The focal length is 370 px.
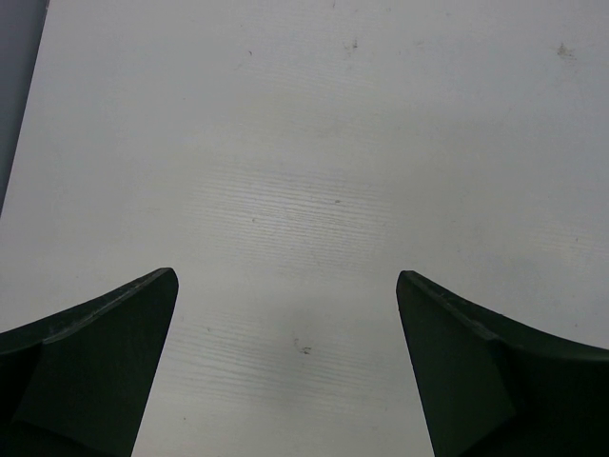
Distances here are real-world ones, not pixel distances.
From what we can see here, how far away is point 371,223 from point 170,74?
0.728 feet

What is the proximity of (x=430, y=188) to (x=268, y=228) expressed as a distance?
144mm

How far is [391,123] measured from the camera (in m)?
0.327

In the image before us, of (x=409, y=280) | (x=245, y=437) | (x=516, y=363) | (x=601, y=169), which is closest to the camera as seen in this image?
(x=516, y=363)

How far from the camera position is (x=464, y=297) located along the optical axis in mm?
313

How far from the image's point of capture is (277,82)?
33.0cm

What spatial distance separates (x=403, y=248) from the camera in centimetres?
31.7

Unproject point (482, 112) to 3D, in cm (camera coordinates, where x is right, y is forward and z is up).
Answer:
(16.2, 32.8, 10.9)

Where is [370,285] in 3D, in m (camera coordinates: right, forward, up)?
(0.059, 0.314, -0.042)

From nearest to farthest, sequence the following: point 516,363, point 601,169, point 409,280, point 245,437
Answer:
point 516,363
point 409,280
point 245,437
point 601,169

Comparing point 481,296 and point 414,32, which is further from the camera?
point 414,32

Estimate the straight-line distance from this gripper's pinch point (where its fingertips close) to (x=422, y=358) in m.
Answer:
0.058

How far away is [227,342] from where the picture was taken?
1.015 feet

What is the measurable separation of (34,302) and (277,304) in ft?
0.676

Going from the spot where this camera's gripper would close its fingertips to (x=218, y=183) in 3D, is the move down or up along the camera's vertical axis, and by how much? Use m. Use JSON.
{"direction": "up", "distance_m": 0.062}

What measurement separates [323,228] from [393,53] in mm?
170

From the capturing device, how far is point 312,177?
0.322m

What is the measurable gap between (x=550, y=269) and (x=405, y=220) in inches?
5.16

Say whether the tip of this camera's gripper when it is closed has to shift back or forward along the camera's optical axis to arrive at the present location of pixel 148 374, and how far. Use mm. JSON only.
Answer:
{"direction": "back", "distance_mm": 25}

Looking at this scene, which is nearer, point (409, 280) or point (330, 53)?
point (409, 280)

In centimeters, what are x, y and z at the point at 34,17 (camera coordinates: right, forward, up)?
(-25.8, 35.8, 21.2)

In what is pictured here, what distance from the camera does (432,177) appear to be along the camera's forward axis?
322 millimetres

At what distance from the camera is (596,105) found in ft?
1.077

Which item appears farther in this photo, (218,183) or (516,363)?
(218,183)

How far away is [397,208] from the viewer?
0.320 m

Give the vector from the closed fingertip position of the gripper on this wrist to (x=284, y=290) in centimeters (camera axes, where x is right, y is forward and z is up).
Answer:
(-0.8, 16.4, -3.0)

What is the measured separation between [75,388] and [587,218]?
38.5cm
